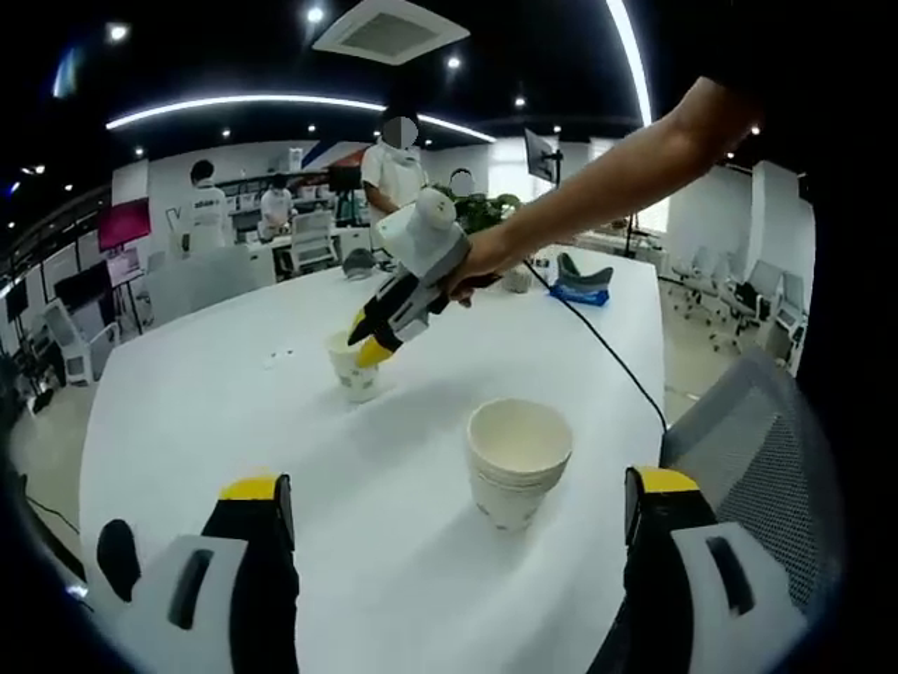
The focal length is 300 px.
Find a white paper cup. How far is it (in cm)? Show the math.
Pixel: (357, 379)
Edges: (339, 331), (368, 399)
Apparent span = sqrt((368 - 339)^2 + (399 - 331)^2) = 74 px
True span: about 9.9 cm
Distance from the camera = focal length * true span / apparent span = 300 * 9.9 / 74 = 40.1 cm
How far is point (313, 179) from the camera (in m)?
4.798
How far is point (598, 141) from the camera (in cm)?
436.4
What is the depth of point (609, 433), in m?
0.328
